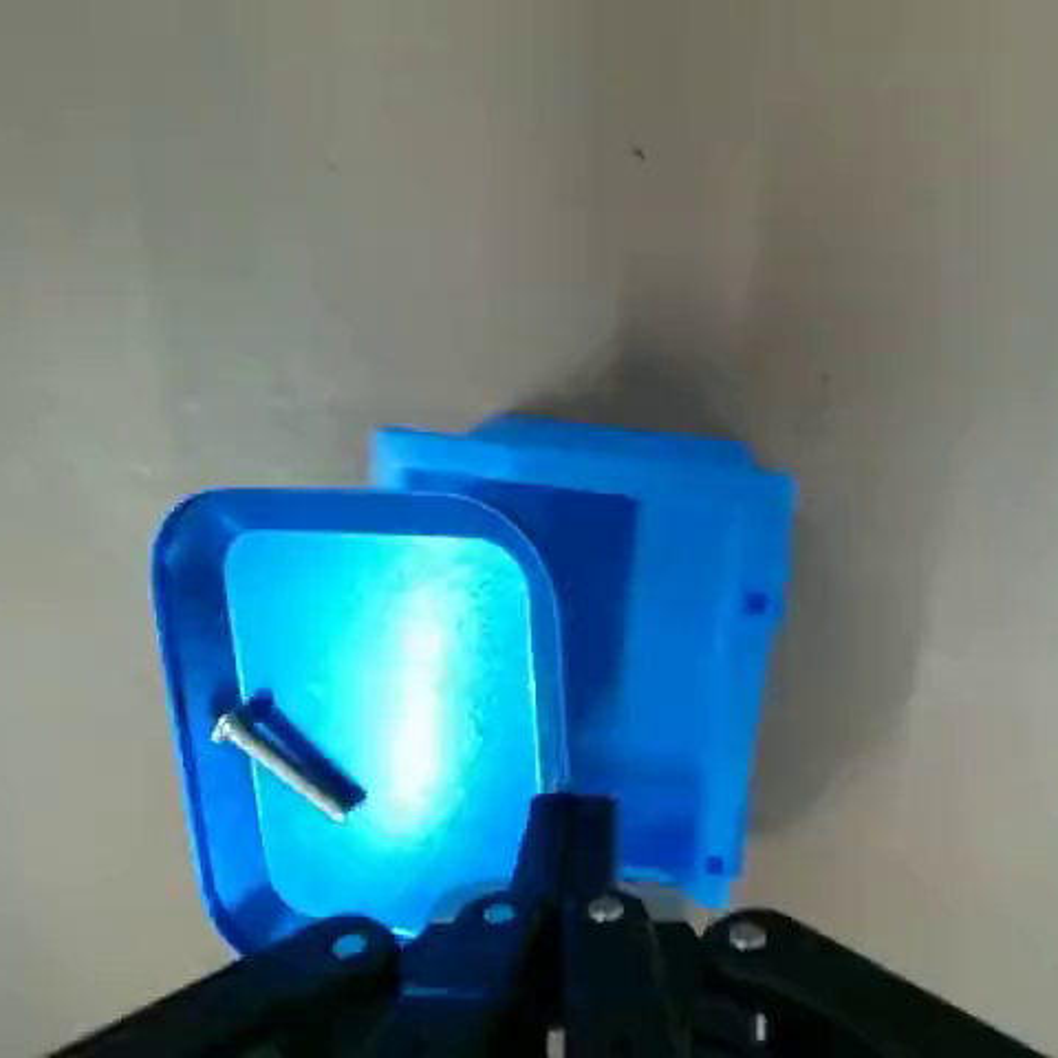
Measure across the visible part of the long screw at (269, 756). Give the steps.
True size ~ 3.9 cm
Edge pixels: (217, 722), (349, 810)
Size in pixels = sqrt((349 - 217)**2 + (810 - 722)**2) = 159 px
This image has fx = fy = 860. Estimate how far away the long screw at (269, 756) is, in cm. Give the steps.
Depth = focal length * true size / size in pixels = 860 * 3.9 / 159 = 21.1 cm
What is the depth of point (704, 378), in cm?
28.6
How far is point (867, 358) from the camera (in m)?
0.275
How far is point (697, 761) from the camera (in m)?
0.333
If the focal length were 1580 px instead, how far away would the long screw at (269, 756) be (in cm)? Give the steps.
Depth = focal length * true size / size in pixels = 1580 * 3.9 / 159 = 38.8 cm
